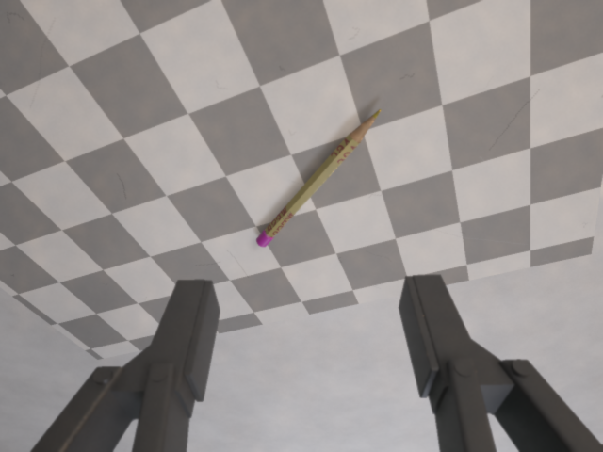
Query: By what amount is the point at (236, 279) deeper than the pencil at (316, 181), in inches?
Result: 2.4 in.
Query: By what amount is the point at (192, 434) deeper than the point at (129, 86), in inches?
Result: 10.0 in.
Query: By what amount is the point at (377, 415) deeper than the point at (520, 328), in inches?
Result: 4.0 in.
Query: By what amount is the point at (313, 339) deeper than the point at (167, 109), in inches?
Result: 4.8 in.
